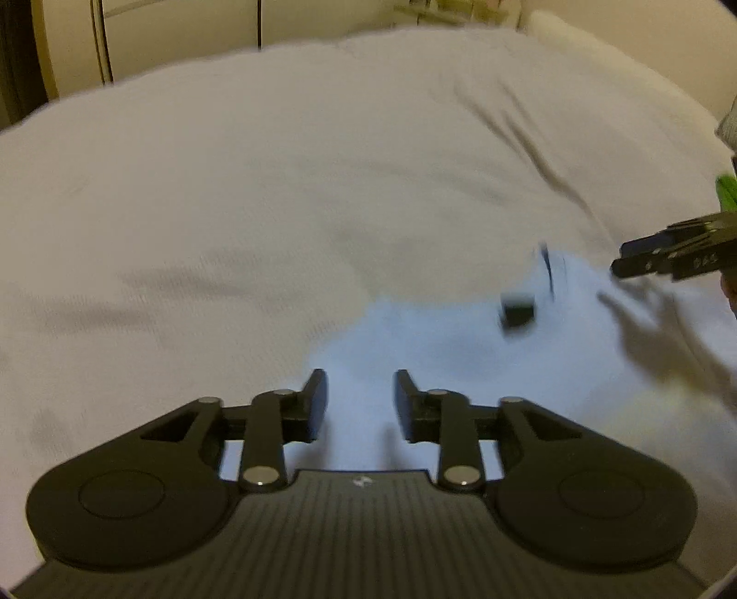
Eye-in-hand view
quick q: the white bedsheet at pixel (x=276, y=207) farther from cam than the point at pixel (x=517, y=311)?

yes

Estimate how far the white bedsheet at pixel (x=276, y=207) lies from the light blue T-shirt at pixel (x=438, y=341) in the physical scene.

0.18 m

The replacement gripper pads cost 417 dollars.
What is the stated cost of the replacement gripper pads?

The replacement gripper pads cost 417 dollars.

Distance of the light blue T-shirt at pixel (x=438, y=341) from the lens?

0.22 m

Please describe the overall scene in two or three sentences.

A light blue piece of fabric, which appears to be a garment, lies on a broad surface covered with pale, slightly wrinkled cloth. A dark gripper occupies the lower part of the view, and part of another dark device is visible at the right edge. Pale panels stand in the background.

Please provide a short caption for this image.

Gripper above light blue fabric on pale cloth

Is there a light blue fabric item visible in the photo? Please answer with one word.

Yes

